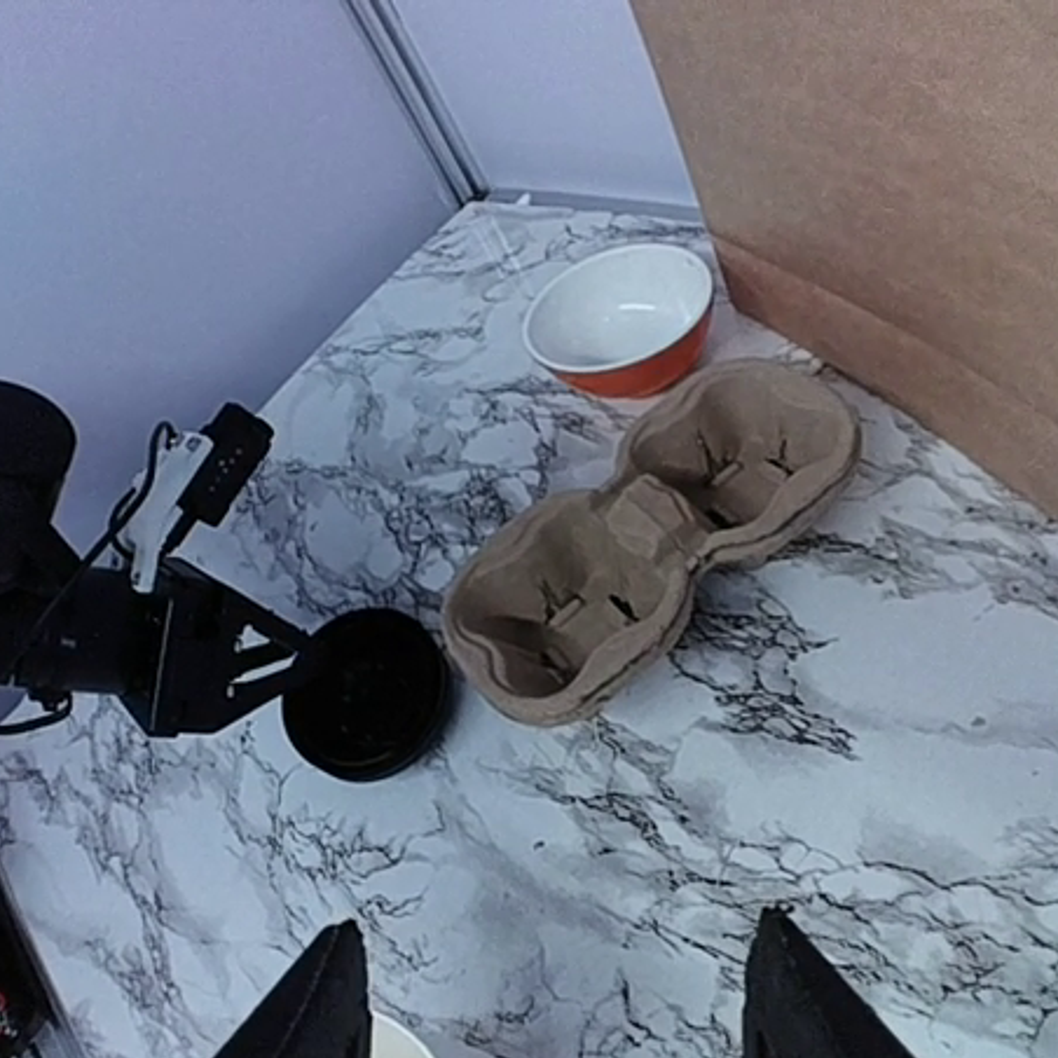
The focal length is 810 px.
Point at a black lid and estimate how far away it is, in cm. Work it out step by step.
Pixel: (366, 715)
Edge pixels: (330, 773), (409, 616)
Span in the image = sqrt((409 - 330)^2 + (773 - 616)^2) = 176 px
Actual span: about 8.9 cm
Depth = focal length * actual span / span in the image = 810 * 8.9 / 176 = 41.0 cm
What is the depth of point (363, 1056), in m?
0.089
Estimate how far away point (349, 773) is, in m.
0.379
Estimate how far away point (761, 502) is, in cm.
39.1
